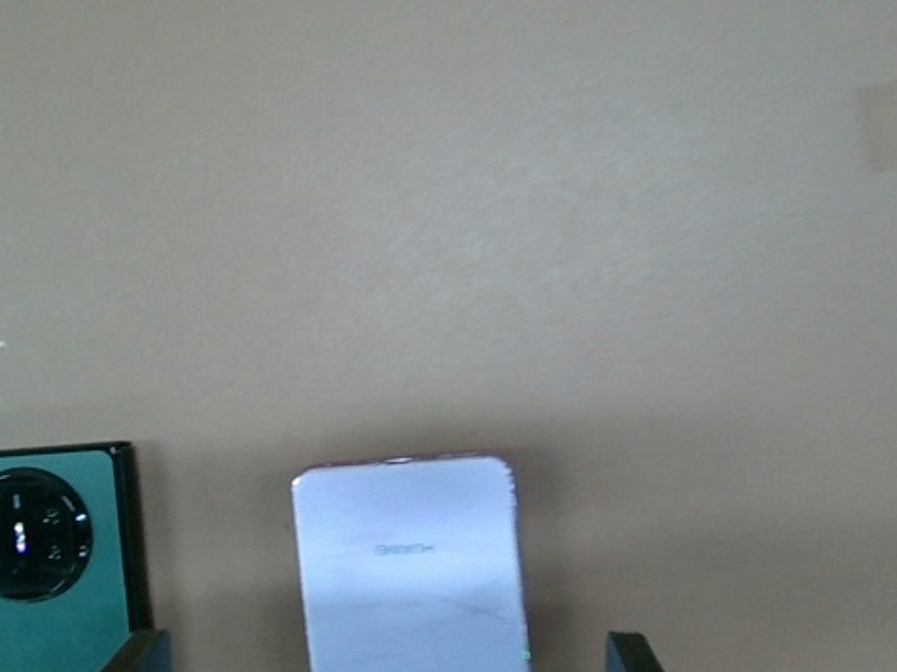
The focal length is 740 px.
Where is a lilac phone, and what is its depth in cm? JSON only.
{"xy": [413, 583], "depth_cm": 24.8}
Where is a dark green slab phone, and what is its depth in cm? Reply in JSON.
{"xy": [33, 601], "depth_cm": 25.5}
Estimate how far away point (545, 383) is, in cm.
25.6
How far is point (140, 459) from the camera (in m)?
0.265
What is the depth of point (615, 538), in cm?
25.7
